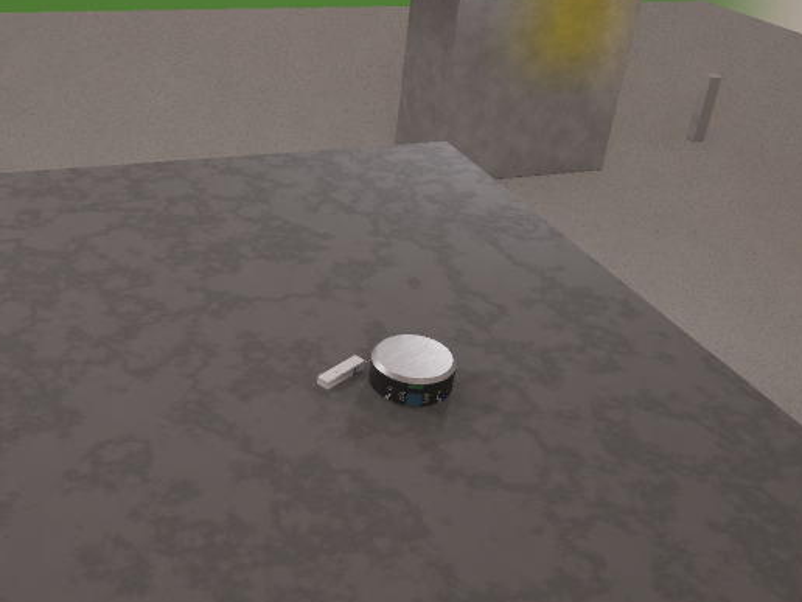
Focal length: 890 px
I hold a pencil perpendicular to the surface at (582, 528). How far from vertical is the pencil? 0°
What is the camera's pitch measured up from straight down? 60°
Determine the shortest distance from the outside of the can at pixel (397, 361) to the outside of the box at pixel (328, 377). 0.8 cm
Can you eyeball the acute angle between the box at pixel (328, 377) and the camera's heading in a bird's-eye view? 35°
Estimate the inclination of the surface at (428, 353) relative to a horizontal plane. 0°
